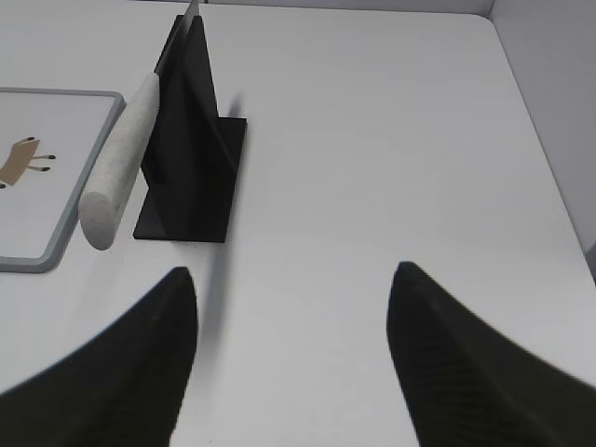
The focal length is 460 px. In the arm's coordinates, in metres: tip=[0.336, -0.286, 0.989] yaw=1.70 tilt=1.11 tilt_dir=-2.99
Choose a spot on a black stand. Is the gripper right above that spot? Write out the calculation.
Black stand: at (191, 140)
Where the gripper would land: below the picture
Offset right in the picture: about -0.085 m
Offset up in the picture: about 0.216 m
Picture right, in the arm's axes = (cos(yaw), sin(yaw)) = (cos(1.70), sin(1.70)) = (-0.129, 0.992)
Picture up, in the arm's axes = (-sin(yaw), cos(yaw)) = (-0.992, -0.129)
Move = offset right * picture right + offset up * picture up = -0.085 * (-0.129, 0.992) + 0.216 * (-0.992, -0.129) = (-0.203, -0.112) m
Goal = tip + move = (0.336, -0.286) + (-0.203, -0.112) = (0.133, -0.398) m
Distance to move = sqrt((-0.203)^2 + (-0.112)^2) = 0.232 m
Lined up (within 0.02 m)? 0.232 >= 0.02, so no
